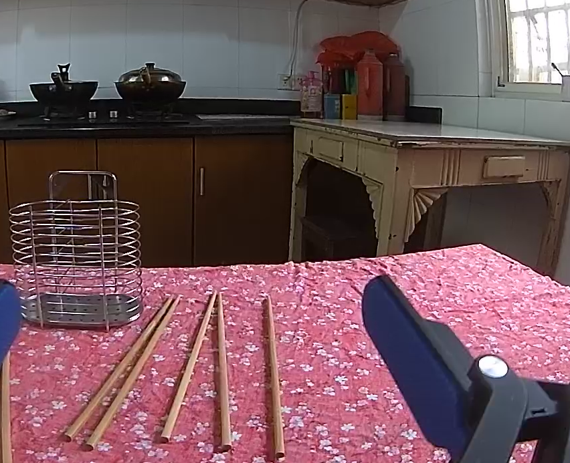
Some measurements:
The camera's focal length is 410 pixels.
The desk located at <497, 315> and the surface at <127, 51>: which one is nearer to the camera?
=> The desk located at <497, 315> is closest.
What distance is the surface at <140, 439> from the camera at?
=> Roughly 0.27 m.
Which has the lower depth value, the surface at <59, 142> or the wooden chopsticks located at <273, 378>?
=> I'd say the wooden chopsticks located at <273, 378>.
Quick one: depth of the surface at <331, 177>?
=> 1.67 m or so.
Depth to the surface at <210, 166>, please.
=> I'd say 1.54 m.
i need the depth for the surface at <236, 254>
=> It's roughly 1.70 m from the lens.
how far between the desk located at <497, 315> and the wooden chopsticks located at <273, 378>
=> Looks like 0.32 m.
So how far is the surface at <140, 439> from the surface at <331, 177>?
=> About 1.48 m, straight-line.
